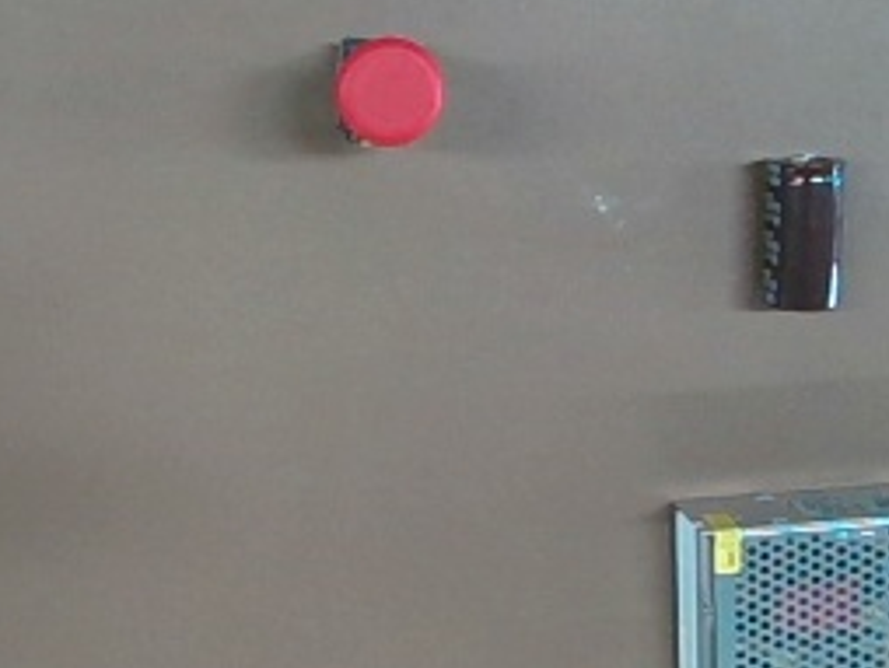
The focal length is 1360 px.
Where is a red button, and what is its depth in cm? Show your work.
Position in the image: (390, 75)
Endpoints: (390, 36), (390, 145)
Size in pixels = 145 − 36 = 109 px
True size ≈ 3.8 cm
Distance = focal length × true size ÷ size in pixels = 1360 × 3.8 ÷ 109 = 47.4 cm
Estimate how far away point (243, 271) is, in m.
0.57
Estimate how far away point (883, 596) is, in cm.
56.0
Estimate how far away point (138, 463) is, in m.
0.58
